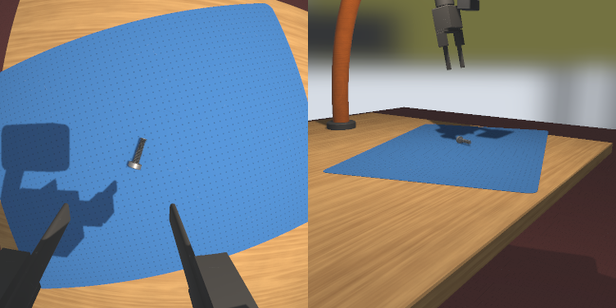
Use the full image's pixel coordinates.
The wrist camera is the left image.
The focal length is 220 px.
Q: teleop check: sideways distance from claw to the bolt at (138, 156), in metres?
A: 0.015m to the right
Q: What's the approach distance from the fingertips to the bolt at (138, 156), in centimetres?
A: 18.0cm
